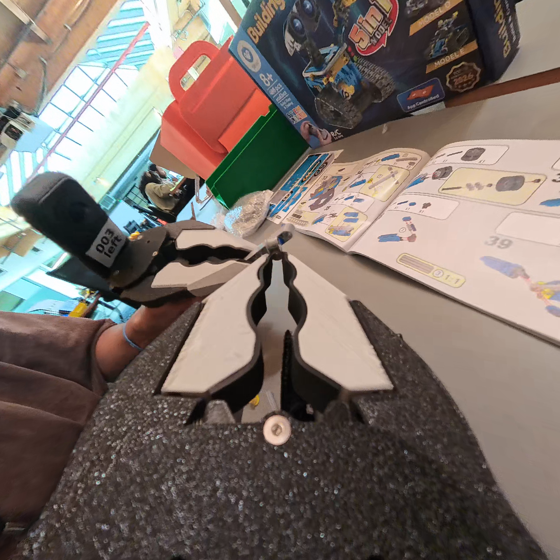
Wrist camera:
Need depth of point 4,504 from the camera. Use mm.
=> 230 millimetres
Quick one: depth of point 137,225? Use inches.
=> 182.4 inches
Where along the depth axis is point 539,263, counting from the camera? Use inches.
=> 5.1 inches
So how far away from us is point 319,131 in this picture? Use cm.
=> 44.6 centimetres
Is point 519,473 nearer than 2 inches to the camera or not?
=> nope
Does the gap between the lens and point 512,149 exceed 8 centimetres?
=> yep
